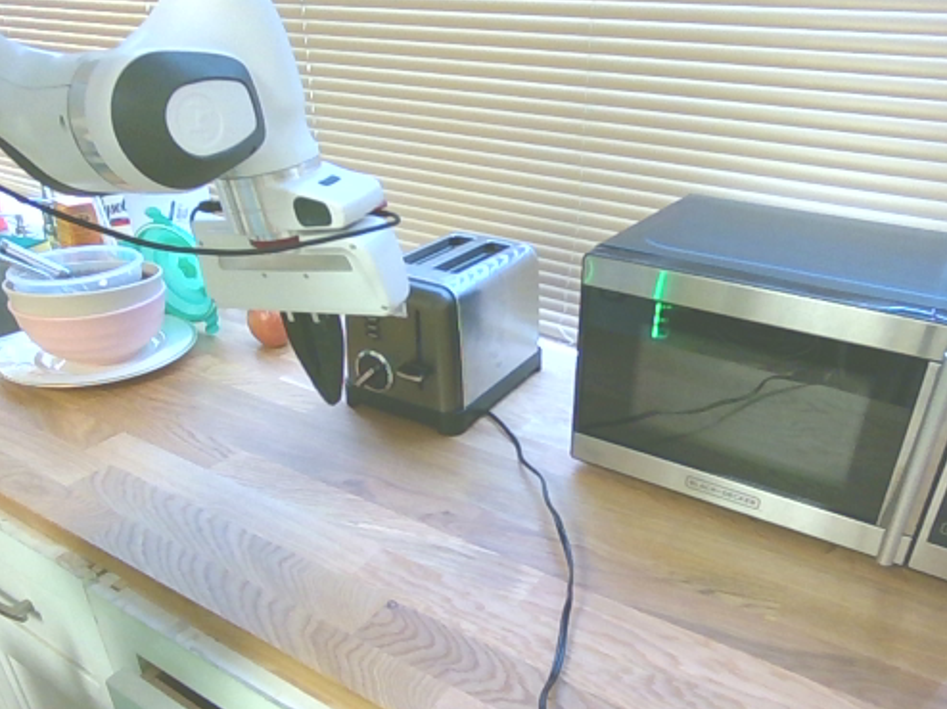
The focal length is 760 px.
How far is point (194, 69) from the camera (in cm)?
48.5
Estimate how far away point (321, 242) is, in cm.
60.1
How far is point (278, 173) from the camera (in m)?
0.578
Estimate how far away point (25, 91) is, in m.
0.514
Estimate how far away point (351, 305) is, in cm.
63.2
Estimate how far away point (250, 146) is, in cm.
53.3
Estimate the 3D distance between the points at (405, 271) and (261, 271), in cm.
12.7
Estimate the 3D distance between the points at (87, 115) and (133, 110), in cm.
3.8
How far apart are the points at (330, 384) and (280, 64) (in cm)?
26.8
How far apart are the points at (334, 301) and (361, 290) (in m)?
0.032
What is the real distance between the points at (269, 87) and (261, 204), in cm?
8.4
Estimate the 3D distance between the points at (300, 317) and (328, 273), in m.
0.067
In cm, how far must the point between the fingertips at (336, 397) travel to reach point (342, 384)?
1.7
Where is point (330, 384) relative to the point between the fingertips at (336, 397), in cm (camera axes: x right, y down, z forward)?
0.0, -1.2, -2.3
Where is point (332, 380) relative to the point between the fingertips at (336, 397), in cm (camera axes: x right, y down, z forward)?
0.2, -1.5, -2.6
